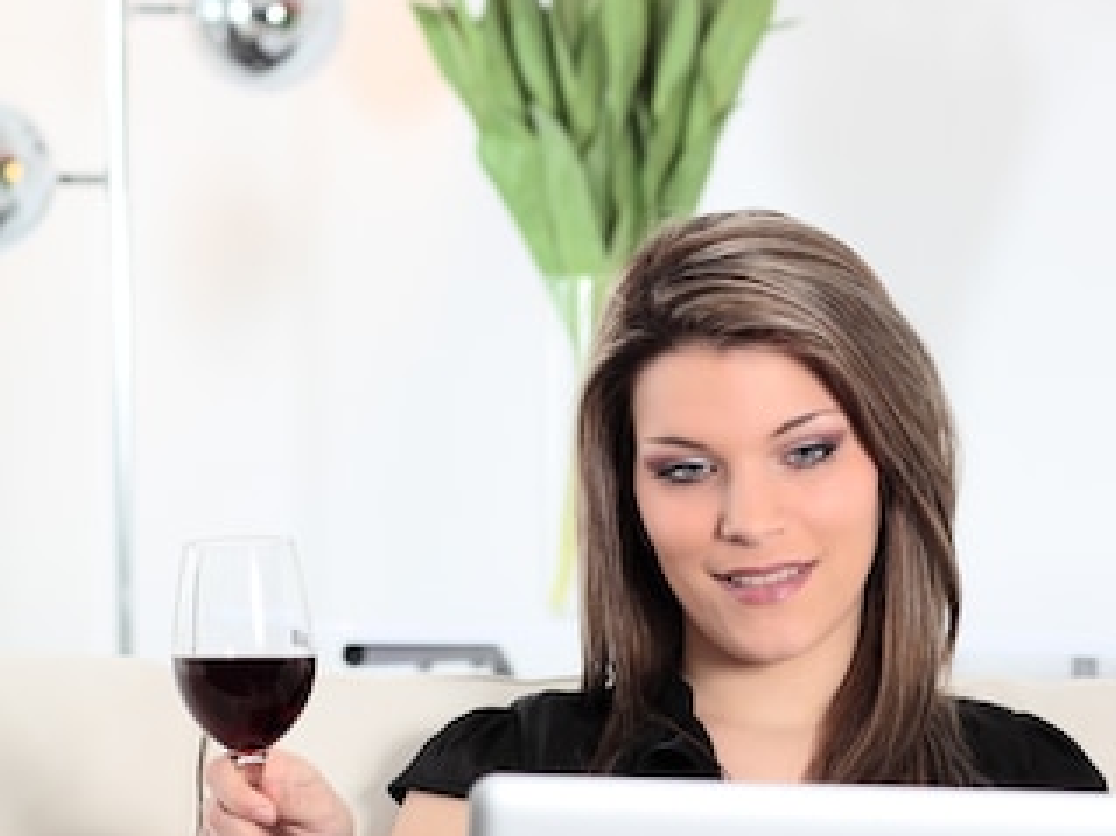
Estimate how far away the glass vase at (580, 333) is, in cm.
360.5
